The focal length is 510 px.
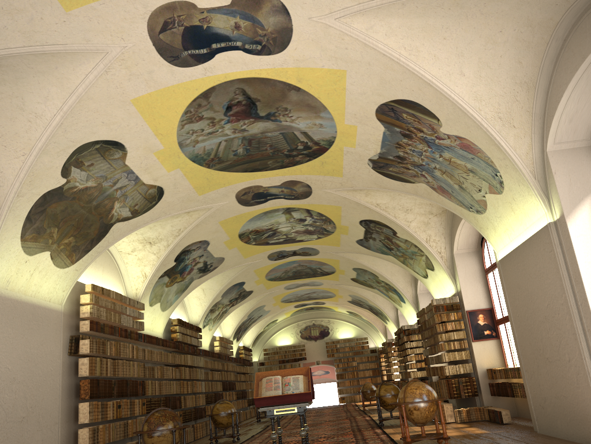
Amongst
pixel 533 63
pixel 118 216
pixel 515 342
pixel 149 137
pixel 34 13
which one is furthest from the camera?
pixel 118 216

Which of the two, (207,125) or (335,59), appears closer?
(335,59)

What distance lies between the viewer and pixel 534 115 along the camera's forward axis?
31.2 feet

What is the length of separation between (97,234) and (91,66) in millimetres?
5580

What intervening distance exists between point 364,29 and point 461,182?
4.86 metres

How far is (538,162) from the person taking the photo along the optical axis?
32.0 feet

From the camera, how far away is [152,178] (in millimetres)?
12934

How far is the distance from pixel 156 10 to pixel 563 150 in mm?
7608

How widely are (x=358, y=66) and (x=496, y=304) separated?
9938 millimetres

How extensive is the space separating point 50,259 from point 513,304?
10.9 m

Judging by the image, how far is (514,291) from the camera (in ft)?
38.8

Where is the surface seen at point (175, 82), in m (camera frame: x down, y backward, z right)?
(-2.89, -9.92, -2.32)

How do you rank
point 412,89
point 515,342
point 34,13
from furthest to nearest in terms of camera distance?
point 515,342
point 412,89
point 34,13

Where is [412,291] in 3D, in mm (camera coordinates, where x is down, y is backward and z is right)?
(2869, -24757, 5682)

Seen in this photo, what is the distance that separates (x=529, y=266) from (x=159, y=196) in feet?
30.7

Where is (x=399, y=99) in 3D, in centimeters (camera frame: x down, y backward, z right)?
(-265, -1025, 208)

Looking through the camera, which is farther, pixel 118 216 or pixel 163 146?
pixel 118 216

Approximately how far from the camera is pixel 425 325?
1862 cm

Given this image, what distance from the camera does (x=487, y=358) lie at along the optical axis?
16.1 meters

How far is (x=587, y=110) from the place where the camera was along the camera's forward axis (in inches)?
357

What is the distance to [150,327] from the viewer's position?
19.3 m

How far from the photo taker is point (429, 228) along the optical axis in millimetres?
16962

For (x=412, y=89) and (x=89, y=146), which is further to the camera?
(x=89, y=146)
